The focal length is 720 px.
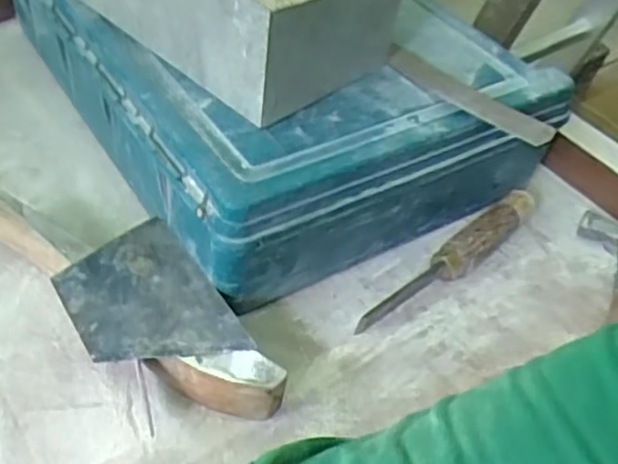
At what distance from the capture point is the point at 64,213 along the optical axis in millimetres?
590

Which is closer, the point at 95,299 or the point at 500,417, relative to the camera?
the point at 500,417

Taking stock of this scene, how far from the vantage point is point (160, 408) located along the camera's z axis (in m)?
0.470

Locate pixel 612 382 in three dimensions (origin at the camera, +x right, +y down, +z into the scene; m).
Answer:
(0.112, 0.055, 0.271)

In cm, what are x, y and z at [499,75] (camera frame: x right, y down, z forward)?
(15.4, -12.6, 58.8)

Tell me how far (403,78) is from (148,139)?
0.674ft

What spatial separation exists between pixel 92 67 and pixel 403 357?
0.336 m

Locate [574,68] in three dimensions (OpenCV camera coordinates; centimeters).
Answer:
(51.0, -31.5, 140.8)

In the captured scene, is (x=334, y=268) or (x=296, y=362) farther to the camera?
(x=334, y=268)

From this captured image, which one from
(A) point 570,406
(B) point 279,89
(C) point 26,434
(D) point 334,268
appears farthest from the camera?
(D) point 334,268

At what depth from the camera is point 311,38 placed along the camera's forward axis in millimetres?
486

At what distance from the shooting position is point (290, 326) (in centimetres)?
53.4

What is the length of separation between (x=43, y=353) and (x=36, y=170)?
7.68 inches

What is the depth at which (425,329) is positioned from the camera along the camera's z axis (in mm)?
548

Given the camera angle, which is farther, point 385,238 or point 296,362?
point 385,238

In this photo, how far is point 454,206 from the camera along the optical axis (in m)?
0.606

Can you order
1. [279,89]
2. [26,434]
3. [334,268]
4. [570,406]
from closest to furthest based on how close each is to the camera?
[570,406] → [26,434] → [279,89] → [334,268]

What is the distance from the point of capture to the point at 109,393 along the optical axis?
47.7cm

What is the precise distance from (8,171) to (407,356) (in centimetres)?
37.6

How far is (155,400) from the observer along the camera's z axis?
47.4cm

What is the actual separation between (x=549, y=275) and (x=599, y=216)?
73 mm

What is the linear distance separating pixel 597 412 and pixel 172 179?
31.1 centimetres

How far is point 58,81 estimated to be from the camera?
2.325ft
